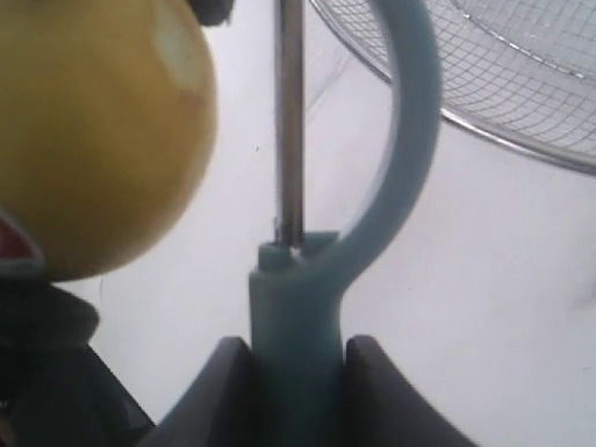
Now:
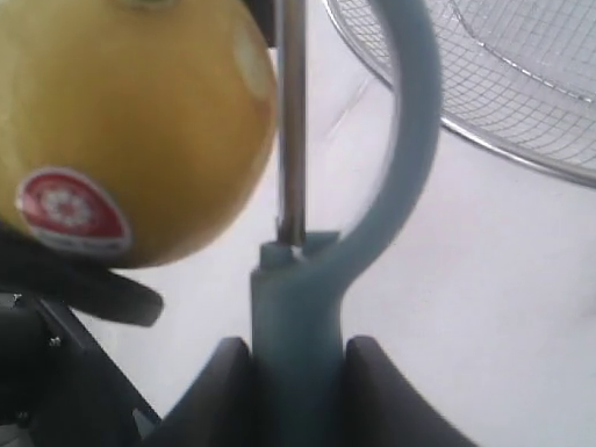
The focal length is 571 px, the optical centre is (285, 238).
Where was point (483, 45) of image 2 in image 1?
[469, 17]
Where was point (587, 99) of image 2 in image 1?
[578, 74]
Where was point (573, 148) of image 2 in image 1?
[562, 128]
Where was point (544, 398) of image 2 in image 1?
[533, 393]
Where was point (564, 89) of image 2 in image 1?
[553, 64]
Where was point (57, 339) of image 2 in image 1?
hidden
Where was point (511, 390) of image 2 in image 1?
[499, 385]
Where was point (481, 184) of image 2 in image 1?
[467, 167]
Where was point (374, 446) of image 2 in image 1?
on the gripper
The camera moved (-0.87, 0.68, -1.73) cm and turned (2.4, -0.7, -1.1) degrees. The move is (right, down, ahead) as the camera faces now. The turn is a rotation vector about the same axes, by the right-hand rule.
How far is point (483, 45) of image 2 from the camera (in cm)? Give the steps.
Match in image 1: (469, 17)
Lens distortion: small
With the camera's turn undone = (469, 17) rotated by (-2.4, 0.7, 1.1) degrees = (478, 47)
Shift in x = 478 - 483 = -5 px, too small to triangulate
Estimated depth ≈ 30.6 cm
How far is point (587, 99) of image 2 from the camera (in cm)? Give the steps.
Match in image 1: (578, 74)
Lens distortion: small
With the camera's turn undone = (578, 74) rotated by (-2.4, 0.7, 1.1) degrees = (586, 104)
Shift in y = 104 - 99 = 5 px, too small to triangulate
Estimated depth ≈ 27.3 cm
